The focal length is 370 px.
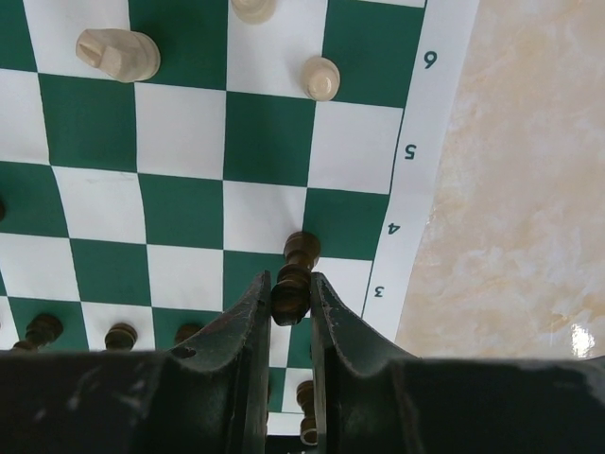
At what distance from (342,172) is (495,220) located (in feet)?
0.263

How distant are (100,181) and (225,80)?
0.071m

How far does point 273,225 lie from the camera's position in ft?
0.574

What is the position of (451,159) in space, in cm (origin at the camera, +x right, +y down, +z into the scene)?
(6.7, -3.2, 16.5)

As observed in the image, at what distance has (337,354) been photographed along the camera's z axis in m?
0.072

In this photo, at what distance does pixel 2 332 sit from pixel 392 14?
248 millimetres

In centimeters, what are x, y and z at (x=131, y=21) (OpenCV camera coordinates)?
(-6.5, -7.9, 13.9)

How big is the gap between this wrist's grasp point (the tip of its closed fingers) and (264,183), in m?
0.046

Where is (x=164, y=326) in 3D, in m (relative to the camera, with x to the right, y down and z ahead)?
(-0.075, 0.052, 0.199)

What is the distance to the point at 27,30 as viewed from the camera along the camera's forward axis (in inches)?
5.47

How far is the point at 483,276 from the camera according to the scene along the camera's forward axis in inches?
7.55

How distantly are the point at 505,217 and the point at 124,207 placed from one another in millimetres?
180

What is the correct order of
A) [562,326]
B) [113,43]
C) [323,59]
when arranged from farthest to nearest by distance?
1. [562,326]
2. [323,59]
3. [113,43]

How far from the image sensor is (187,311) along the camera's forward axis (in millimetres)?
195

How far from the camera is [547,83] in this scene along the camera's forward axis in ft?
0.500

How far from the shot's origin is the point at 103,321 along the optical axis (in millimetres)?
197

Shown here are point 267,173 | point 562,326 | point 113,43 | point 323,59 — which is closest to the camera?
point 113,43

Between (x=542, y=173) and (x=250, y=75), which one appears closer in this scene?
(x=250, y=75)

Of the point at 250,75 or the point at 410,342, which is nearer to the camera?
the point at 250,75

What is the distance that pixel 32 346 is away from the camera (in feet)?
0.594

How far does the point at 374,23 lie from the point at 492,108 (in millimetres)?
62

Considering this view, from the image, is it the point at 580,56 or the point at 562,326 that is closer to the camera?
the point at 580,56

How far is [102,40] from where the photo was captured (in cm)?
11.1

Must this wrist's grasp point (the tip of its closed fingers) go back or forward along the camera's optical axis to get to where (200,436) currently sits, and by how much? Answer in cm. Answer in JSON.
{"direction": "back", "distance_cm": 10.6}

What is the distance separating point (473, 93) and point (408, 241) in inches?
2.79

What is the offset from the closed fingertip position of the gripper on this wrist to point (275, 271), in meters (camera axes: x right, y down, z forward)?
(-0.010, 0.001, 0.037)

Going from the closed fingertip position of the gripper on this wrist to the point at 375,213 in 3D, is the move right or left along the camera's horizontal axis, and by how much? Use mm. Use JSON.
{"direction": "right", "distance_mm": 38}
